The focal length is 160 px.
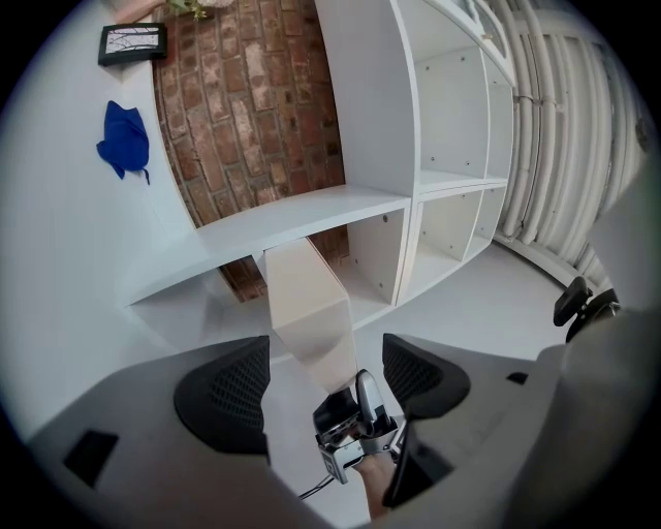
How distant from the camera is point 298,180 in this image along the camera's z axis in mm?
419

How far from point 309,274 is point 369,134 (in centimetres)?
29.8

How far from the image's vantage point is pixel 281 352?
1.025 feet

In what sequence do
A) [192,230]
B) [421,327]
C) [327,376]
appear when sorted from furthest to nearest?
[421,327], [192,230], [327,376]

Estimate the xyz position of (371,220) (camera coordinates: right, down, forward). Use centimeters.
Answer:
(9.1, -9.3, 33.2)

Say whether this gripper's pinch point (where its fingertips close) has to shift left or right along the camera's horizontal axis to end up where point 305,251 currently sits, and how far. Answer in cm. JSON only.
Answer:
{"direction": "left", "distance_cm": 3.4}

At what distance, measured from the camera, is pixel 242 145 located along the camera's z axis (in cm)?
31.3

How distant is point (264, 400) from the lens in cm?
46.2

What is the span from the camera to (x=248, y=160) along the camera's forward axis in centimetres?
34.0

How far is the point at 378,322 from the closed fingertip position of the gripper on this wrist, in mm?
648

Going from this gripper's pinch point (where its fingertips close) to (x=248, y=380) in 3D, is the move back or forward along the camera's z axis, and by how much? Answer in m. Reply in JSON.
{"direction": "back", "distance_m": 0.051}

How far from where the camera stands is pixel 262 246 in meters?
0.176

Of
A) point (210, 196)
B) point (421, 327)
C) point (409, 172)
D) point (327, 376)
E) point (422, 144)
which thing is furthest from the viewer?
point (421, 327)

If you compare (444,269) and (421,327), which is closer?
(444,269)

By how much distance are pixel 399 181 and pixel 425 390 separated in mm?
280

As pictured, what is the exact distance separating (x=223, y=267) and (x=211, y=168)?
29.8 centimetres

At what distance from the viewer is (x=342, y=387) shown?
0.214 m

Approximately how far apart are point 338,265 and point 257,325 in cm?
37.9

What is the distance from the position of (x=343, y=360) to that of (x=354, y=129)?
0.417m

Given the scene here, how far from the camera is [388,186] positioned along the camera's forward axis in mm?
264

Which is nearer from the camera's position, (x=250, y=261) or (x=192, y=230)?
(x=192, y=230)

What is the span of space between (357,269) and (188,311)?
474mm

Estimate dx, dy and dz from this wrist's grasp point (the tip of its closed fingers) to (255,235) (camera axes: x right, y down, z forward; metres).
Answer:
(-0.103, -0.089, 0.077)

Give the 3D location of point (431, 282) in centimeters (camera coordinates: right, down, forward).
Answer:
(29.4, 5.8, 40.5)

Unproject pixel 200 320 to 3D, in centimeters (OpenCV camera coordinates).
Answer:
(-31.5, 14.3, 30.5)

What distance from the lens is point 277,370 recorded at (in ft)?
1.828
